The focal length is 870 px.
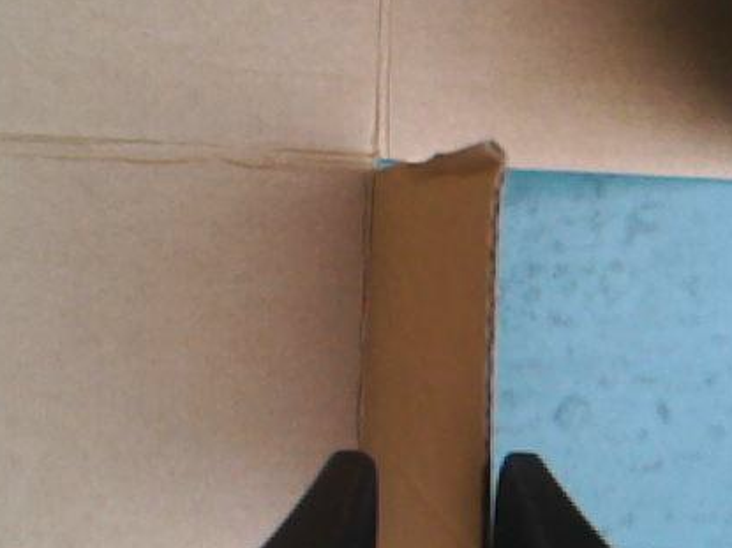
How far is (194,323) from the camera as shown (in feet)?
0.631

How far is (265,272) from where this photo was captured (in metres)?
0.194

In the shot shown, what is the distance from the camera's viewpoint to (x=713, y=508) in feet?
0.712

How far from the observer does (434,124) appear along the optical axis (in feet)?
0.646

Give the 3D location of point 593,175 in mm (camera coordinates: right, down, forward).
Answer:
(54, -24, 205)

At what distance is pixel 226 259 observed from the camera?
0.630ft

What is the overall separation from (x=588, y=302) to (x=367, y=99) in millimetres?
71

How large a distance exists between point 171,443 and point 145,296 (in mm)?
33

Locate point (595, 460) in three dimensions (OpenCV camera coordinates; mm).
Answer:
(57, 47, 213)

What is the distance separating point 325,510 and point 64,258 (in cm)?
10.9

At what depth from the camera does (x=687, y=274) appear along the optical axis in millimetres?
210

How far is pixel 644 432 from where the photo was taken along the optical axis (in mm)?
212

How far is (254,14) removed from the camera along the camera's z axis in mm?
189

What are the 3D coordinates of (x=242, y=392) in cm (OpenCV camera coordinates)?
(-2.7, 2.6, 19.5)

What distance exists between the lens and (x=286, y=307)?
0.640ft

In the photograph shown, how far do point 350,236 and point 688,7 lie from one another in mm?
98

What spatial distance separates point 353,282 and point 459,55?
0.057 metres

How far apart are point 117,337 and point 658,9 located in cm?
14.4
